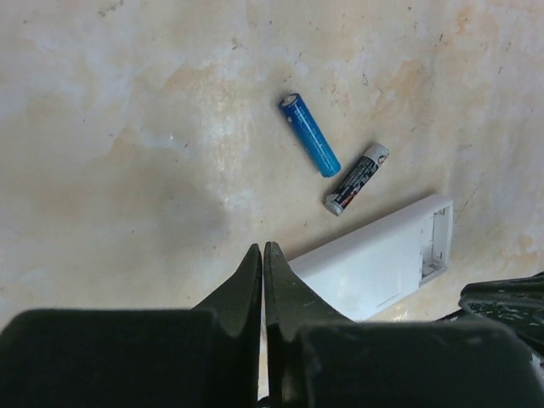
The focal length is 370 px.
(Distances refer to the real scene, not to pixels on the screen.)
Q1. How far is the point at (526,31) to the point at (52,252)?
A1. Roughly 28.3 centimeters

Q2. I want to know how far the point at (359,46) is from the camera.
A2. Roughly 16.9 centimeters

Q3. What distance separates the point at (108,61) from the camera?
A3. Roughly 12.2 centimeters

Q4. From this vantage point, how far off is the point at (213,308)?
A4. Roughly 8.0 centimeters

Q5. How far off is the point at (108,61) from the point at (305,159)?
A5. Roughly 9.3 centimeters

